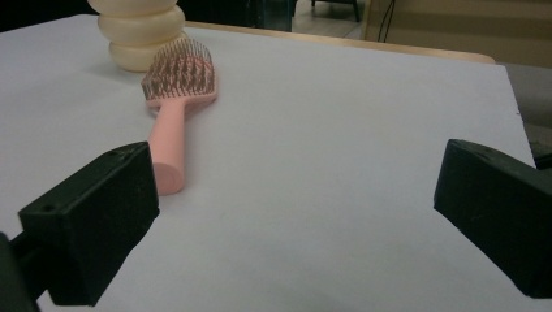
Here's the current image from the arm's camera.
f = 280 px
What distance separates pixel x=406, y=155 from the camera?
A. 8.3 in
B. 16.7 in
A.
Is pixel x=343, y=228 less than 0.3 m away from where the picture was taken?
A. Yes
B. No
A.
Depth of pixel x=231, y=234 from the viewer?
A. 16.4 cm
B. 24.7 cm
A.
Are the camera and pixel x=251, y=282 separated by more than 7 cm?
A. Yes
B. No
A.
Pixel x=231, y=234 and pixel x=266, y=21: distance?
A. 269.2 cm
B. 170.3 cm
B.
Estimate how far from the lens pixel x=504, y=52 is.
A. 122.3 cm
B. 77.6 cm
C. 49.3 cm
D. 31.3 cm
A.
